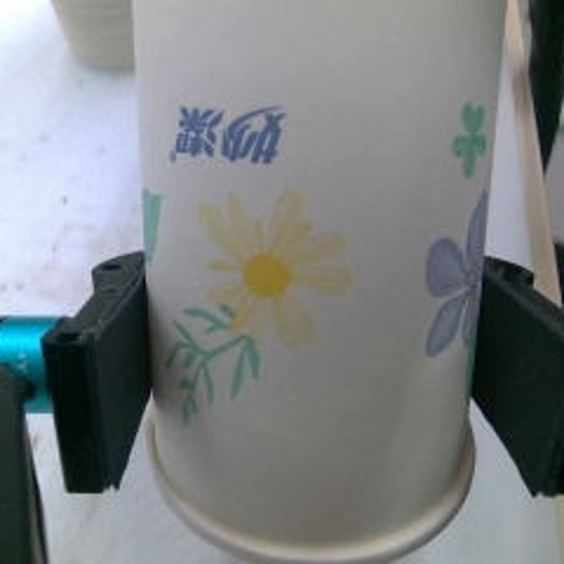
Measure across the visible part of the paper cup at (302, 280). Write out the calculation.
Real size: about 5.4 cm
Endpoints: (149, 280), (478, 280)
Size in the image = 478 - 149 = 329 px
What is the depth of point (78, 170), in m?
0.24
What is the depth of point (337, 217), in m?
0.07
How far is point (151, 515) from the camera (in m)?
0.16
